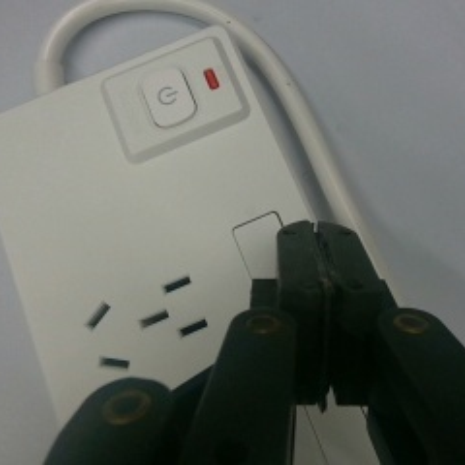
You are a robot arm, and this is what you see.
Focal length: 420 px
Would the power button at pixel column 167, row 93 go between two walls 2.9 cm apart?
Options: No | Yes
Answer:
Yes
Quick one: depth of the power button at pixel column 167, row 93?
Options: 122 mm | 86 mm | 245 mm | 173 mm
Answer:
122 mm
